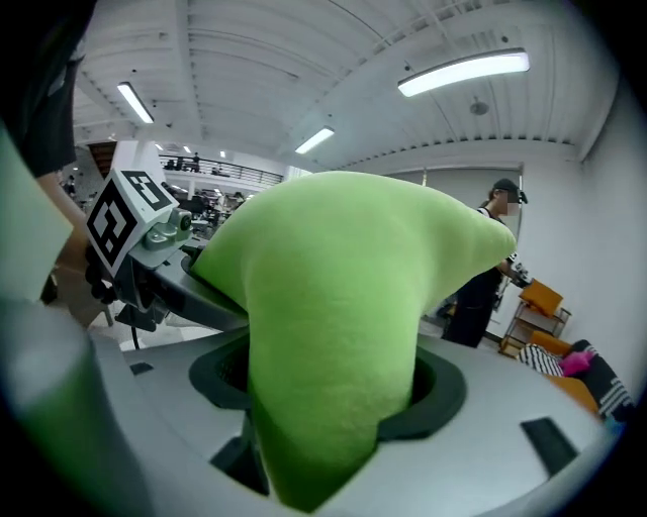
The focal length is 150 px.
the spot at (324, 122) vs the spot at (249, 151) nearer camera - The spot at (324, 122).
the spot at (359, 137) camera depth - 2.43 m.
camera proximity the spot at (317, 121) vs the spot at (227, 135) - The spot at (317, 121).
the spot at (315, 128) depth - 2.31 m.
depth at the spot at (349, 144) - 2.75 m.
